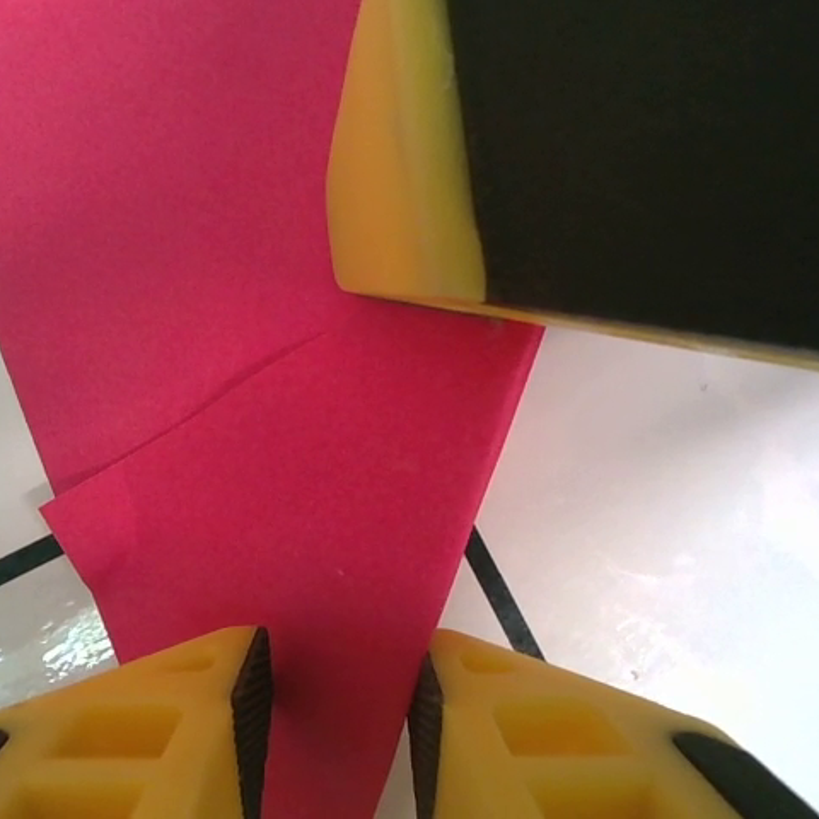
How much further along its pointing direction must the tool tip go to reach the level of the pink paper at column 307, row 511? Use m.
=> Close to 0.020m.
